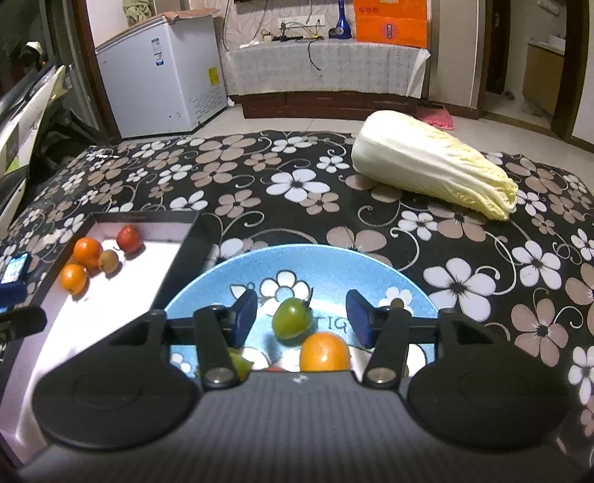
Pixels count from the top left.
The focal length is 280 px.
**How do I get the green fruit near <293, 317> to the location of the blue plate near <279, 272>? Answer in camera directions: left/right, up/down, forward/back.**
left: 1.3 cm, then up: 2.1 cm, then forward: 5.0 cm

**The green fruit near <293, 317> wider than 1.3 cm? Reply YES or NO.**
YES

